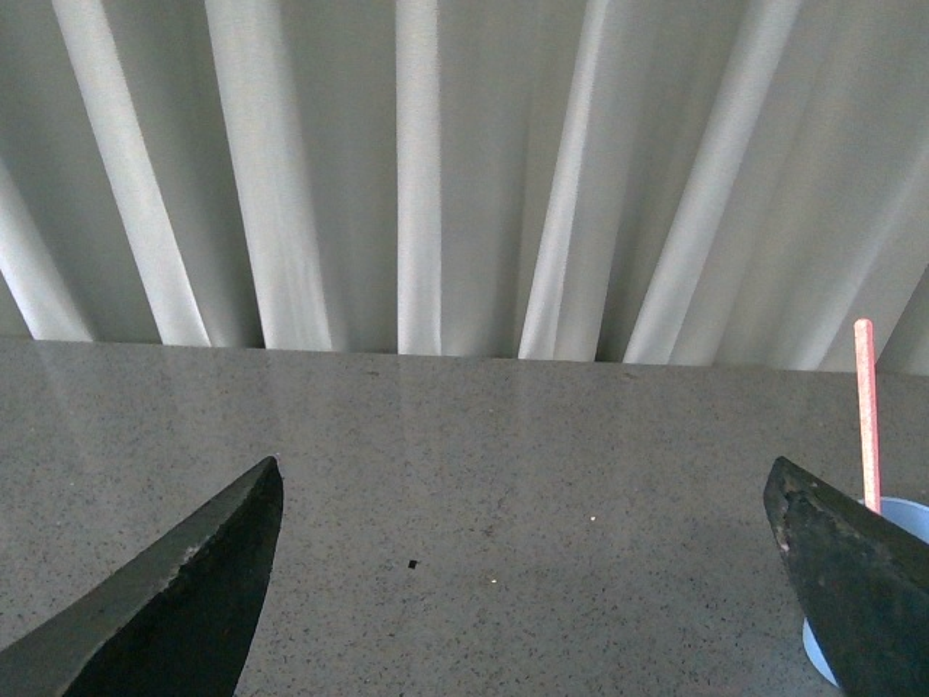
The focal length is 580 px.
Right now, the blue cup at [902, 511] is 0.341 metres from the gripper tips.
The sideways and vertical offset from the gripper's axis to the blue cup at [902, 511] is 0.244 metres right and 0.173 metres down.
